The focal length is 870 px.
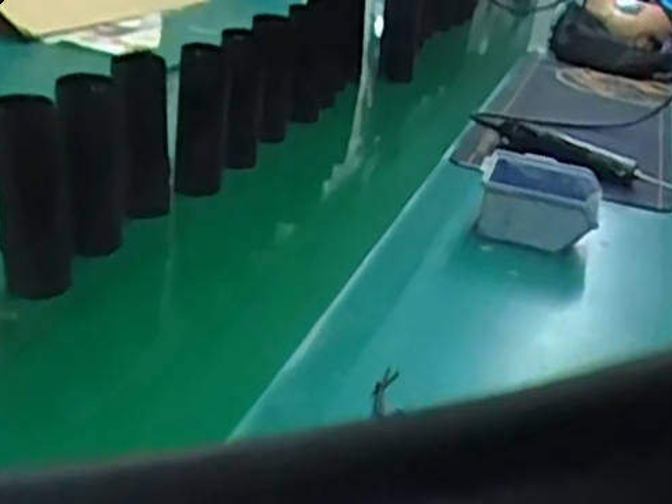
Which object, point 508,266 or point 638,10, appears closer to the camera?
point 508,266

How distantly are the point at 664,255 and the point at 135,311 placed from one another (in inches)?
24.30

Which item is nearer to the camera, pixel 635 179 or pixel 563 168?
pixel 563 168

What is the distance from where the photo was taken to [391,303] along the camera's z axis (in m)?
0.812

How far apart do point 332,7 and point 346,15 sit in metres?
0.070

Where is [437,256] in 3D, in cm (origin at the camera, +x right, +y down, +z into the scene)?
(10.5, 0.5, 90.3)

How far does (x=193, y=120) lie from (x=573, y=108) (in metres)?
0.883

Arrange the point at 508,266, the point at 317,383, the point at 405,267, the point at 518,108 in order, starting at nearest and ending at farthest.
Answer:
the point at 317,383
the point at 405,267
the point at 508,266
the point at 518,108

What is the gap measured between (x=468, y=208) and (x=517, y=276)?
122mm

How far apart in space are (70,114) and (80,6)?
4.773ft

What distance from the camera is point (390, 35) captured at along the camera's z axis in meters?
1.665

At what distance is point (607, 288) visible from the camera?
0.957 m

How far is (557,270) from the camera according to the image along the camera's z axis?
982 mm

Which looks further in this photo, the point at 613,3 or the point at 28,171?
the point at 613,3

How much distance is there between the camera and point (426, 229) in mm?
953

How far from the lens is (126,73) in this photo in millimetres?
889

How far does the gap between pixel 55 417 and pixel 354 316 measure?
34.3 centimetres

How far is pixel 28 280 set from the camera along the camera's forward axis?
2.593 feet

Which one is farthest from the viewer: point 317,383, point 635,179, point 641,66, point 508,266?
point 641,66

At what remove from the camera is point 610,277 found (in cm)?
97.7

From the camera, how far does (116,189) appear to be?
3.007 feet

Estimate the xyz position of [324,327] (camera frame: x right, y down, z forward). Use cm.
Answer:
(-1.0, 6.4, 74.3)

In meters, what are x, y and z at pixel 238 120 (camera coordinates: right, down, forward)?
(-0.124, -0.168, 1.114)
